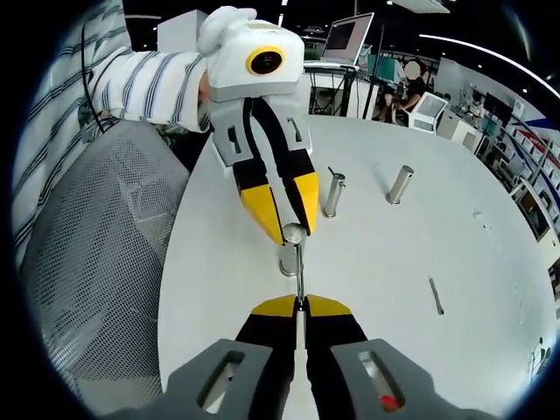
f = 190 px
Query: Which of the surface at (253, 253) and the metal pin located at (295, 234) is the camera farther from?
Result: surface at (253, 253)
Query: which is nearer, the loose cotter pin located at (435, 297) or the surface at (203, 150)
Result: loose cotter pin located at (435, 297)
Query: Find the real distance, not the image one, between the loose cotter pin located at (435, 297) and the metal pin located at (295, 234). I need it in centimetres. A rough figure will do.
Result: 20
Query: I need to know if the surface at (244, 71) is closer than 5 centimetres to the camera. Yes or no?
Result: no
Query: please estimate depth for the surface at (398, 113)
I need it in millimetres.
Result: 1589
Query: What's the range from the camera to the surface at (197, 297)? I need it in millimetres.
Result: 161
